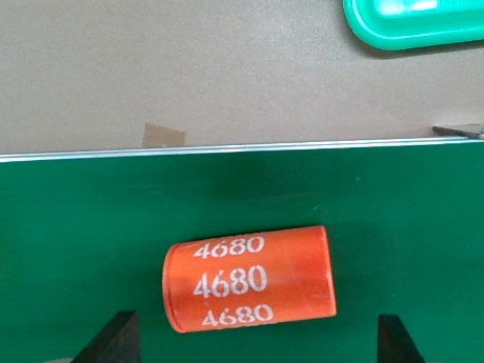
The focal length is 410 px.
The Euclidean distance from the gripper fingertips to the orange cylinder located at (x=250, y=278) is 0.033 meters.
